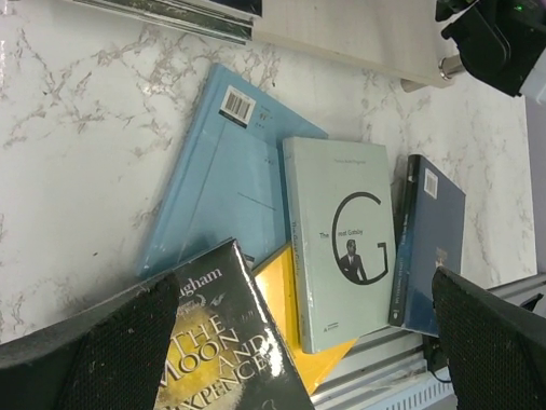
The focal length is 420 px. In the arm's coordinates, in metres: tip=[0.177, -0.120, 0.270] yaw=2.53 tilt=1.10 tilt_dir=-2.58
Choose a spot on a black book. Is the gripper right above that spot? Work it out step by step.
Black book: pixel (228, 373)
Going straight down, the gripper lands at: (123, 268)
Offset right in the picture ≈ 0.081 m
Offset up in the picture ≈ -0.093 m
Picture right, in the arm's axes = (cos(yaw), sin(yaw)) = (cos(2.53), sin(2.53)) = (-0.819, 0.574)
Picture up, in the arm's axes = (-sin(yaw), cos(yaw)) = (-0.574, -0.819)
Move = offset right · picture right + offset up · picture up = 0.081 · (-0.819, 0.574) + (-0.093) · (-0.574, -0.819) = (-0.013, 0.123) m
New position = tip + move = (0.177, -0.120) + (-0.013, 0.123) = (0.164, 0.003) m
Length of the move = √((-0.013)² + 0.123²) = 0.124 m
Lined up (within 0.02 m)? 0.124 ≥ 0.02, so no
